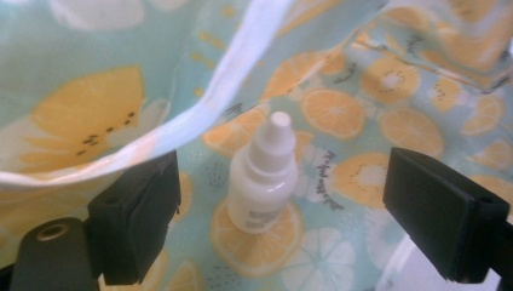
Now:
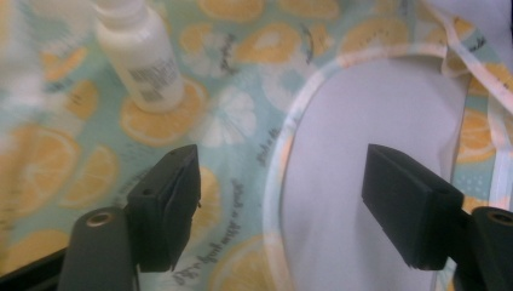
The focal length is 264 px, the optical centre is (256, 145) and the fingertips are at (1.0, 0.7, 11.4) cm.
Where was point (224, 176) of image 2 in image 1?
out of view
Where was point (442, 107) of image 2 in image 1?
out of view
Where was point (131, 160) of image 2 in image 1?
[216, 287]
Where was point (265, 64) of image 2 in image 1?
[371, 210]
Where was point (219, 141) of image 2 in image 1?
out of view
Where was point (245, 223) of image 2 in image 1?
out of view
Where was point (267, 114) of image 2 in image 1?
[366, 271]
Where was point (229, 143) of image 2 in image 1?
out of view
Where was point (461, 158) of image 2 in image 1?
out of view
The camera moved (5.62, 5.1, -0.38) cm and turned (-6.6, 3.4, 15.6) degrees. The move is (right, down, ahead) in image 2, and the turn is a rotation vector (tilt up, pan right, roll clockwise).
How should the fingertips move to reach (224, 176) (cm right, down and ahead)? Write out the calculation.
Same point in image 1: out of view, so can't triangulate
Depth by eye ≈ 12.8 cm
Right of the camera = (x - centre x) * depth / focal length = (224 - 256) * 12.8 / 264 = -1.6 cm
Down from the camera = (y - centre y) * depth / focal length = (176 - 145) * 12.8 / 264 = 1.5 cm
From the fingertips = (right, down, depth) - fingertips = (-1.6, 1.5, 12.8) - (1.0, 0.7, 11.4) = (-2.6, 0.8, 1.4) cm
Between the fingers? maybe
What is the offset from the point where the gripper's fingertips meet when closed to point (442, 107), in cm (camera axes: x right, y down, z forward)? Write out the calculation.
Same point in image 1: out of view, so can't triangulate
Depth by eye ≈ 15.9 cm
Right of the camera = (x - centre x) * depth / focal length = (442 - 256) * 15.9 / 264 = 11.2 cm
Down from the camera = (y - centre y) * depth / focal length = (107 - 145) * 15.9 / 264 = -2.3 cm
From the fingertips = (right, down, depth) - fingertips = (11.2, -2.3, 15.9) - (1.0, 0.7, 11.4) = (10.2, -3.0, 4.5) cm
Between the fingers? no
